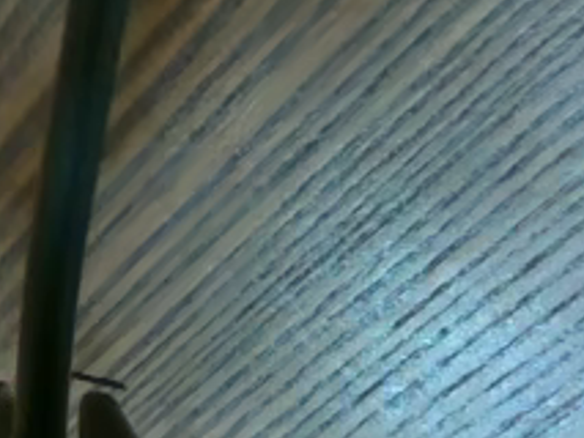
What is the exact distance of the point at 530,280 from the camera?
0.123 metres

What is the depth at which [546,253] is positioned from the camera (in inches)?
4.80

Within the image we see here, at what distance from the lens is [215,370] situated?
0.129 meters

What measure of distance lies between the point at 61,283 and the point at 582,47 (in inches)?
2.73

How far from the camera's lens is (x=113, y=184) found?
0.114m

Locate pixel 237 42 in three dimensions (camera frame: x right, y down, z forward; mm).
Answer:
(-6, -21, 107)

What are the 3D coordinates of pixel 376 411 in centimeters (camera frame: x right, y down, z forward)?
(1.1, 2.6, 13.2)

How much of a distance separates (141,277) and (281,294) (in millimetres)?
19

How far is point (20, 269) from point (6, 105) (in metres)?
0.024

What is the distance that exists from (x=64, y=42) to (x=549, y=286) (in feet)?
0.223

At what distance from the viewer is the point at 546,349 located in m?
0.128

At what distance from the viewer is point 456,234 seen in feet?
0.394

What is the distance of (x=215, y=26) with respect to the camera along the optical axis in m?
0.106

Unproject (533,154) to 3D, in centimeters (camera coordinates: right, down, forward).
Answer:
(2.8, -0.8, 11.6)

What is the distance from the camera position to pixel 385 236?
0.120 meters

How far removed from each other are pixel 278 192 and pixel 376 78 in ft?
0.062

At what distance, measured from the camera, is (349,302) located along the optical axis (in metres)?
0.124

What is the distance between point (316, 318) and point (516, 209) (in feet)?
0.094
